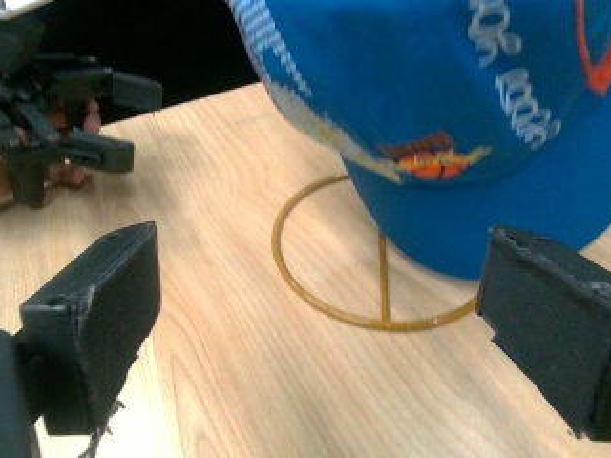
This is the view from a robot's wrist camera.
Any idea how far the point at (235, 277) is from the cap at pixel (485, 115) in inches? Approximately 7.2 inches.
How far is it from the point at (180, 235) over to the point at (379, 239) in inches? Approximately 5.9 inches.
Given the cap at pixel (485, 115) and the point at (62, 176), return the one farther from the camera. The point at (62, 176).
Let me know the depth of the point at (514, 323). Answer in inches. Approximately 3.5 inches.
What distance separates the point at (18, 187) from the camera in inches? Approximately 12.5 inches.
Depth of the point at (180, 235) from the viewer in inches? Approximately 12.4 inches.
